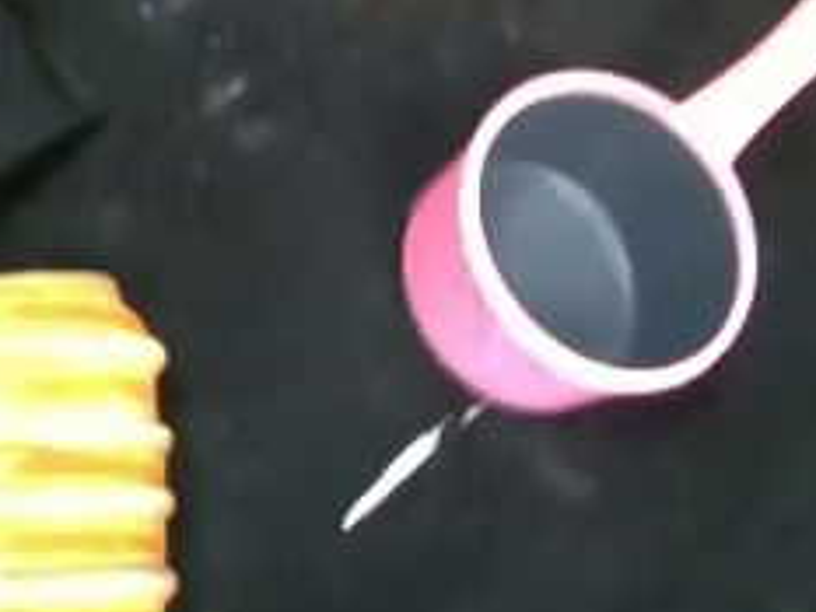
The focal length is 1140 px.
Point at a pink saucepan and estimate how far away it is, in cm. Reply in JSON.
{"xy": [579, 243], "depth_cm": 35.3}
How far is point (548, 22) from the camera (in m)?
0.382
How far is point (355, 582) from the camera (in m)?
0.298
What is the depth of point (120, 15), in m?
0.336
